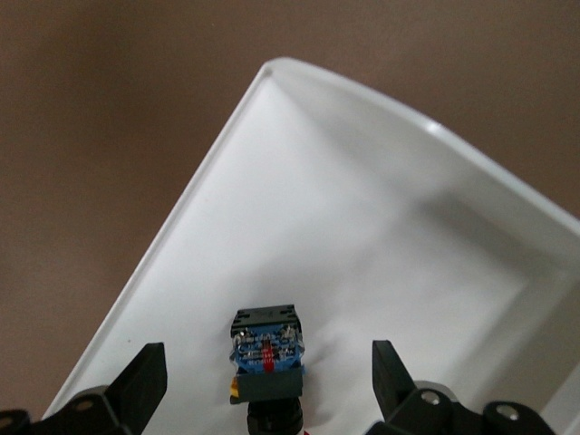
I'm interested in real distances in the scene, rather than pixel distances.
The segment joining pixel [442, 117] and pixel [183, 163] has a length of 257 mm.
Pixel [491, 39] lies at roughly 335 mm from the camera.
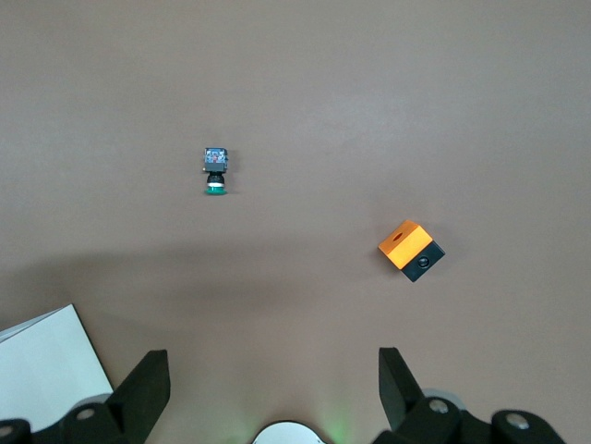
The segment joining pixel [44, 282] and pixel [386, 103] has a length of 718 mm.
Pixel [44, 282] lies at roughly 679 mm from the camera.
